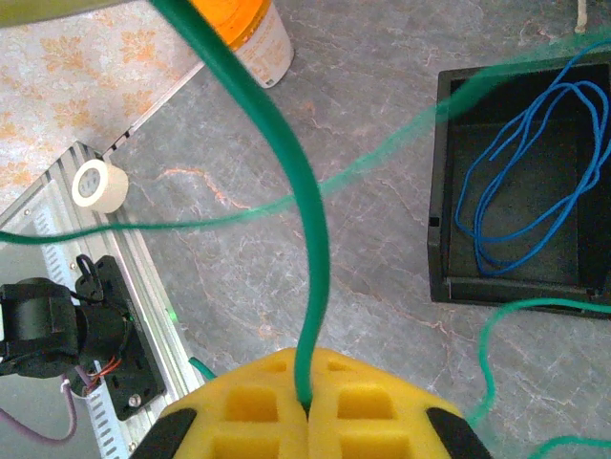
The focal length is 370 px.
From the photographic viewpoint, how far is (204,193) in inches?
18.20

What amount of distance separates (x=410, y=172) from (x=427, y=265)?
0.09 meters

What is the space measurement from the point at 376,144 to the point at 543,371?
250mm

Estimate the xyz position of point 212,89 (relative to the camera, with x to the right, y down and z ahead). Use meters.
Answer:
(-0.130, -0.183, 0.497)

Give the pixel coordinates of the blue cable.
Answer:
(492, 191)

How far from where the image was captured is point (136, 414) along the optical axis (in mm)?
429

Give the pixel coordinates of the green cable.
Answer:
(313,201)

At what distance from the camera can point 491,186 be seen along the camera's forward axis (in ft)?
1.05

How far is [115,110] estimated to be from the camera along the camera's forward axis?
0.58 metres

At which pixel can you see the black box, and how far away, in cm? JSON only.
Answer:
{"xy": [442, 191], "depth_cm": 27.5}

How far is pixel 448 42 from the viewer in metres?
0.38

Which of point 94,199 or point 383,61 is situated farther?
point 94,199

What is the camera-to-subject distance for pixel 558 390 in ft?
0.94

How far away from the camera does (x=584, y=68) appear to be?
25.7cm

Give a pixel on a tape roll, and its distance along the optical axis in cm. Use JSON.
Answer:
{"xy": [100, 185], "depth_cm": 48.7}

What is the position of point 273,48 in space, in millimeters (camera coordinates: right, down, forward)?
(-40, -197, 411)

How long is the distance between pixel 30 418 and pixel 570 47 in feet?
2.47

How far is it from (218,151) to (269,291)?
19.2 cm

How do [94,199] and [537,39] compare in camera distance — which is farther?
[94,199]

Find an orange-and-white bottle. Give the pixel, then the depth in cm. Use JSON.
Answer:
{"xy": [250, 33], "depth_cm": 36.9}

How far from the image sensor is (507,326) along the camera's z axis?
30.8 centimetres
